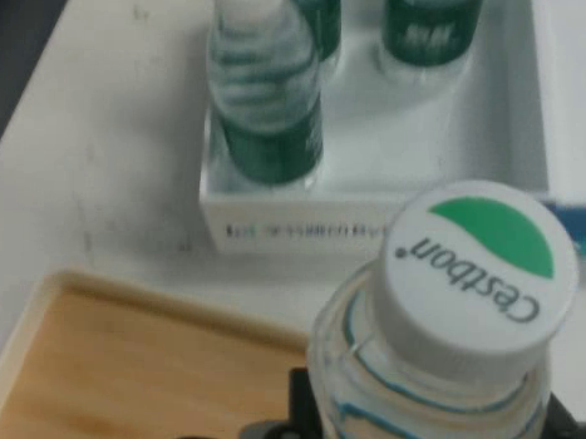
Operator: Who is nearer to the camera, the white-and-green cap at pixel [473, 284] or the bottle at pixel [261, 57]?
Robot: white-and-green cap
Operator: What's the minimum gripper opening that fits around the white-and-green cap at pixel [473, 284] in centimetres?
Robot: 3.0
